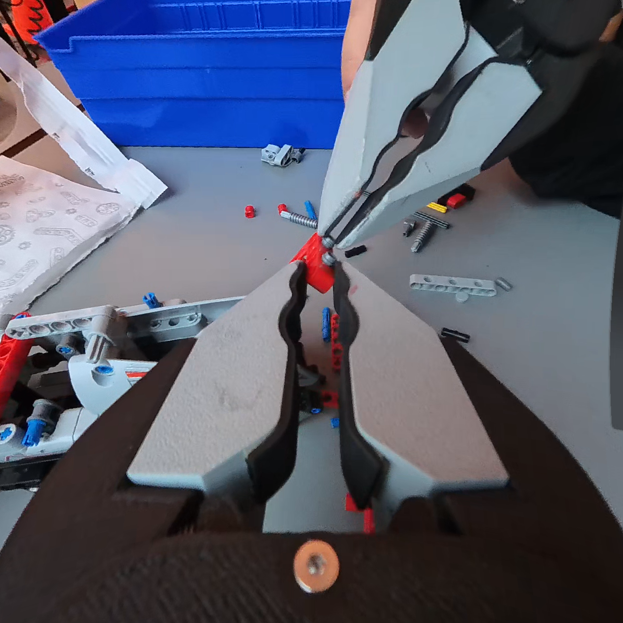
camera range to the small red brick at (316, 265): 141 mm
distance camera to the grey tabletop at (554, 338): 225 mm
camera range to the point at (566, 156): 258 mm
further back: the point at (131, 432) or the blue bin at (210, 69): the blue bin at (210, 69)
